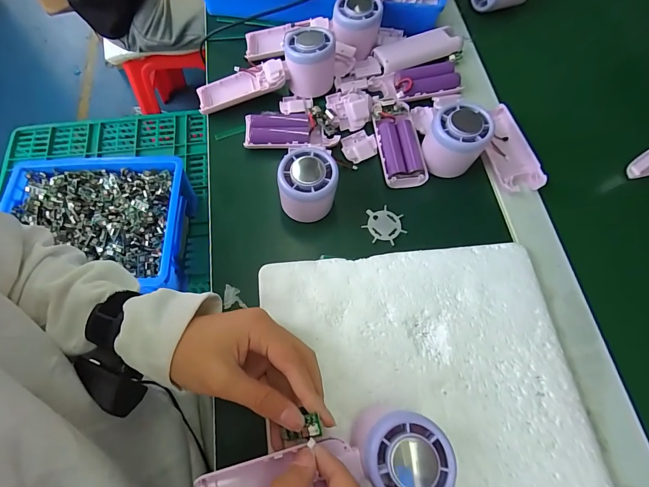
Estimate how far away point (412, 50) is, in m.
0.407
